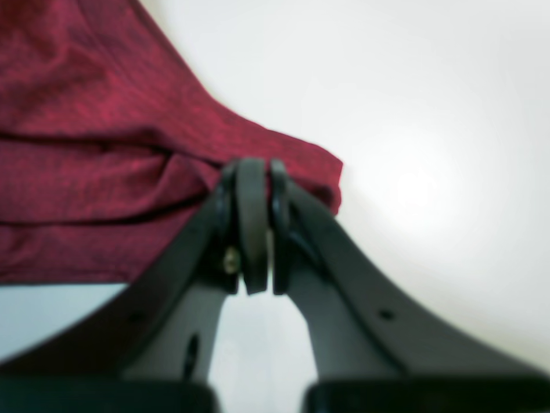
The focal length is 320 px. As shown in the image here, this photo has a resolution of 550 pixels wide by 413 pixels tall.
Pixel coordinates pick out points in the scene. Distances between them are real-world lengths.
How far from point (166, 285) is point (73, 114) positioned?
101 millimetres

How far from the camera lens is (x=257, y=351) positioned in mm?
150

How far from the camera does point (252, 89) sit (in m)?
0.147

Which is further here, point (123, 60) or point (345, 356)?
point (123, 60)

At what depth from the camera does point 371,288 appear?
0.065 m

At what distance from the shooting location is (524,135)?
159mm

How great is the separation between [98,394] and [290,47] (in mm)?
149

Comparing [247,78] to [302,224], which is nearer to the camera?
[302,224]

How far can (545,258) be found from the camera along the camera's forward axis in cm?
16.1

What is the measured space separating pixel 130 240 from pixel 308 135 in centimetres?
9.1

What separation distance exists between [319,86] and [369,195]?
56mm

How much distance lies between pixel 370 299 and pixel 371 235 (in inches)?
3.76

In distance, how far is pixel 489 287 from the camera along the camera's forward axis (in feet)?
0.523

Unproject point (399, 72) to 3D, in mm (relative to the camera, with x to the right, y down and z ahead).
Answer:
(59, -63, 153)

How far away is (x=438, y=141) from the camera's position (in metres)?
0.155

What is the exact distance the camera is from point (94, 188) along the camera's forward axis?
12.5cm

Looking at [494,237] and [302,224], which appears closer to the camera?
[302,224]

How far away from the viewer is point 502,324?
0.527 feet

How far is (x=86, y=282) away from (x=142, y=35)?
4.28 inches

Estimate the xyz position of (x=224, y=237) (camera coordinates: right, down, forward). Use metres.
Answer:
(-0.014, 0.009, 0.088)

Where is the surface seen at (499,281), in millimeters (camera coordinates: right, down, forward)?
(111, 37, 160)
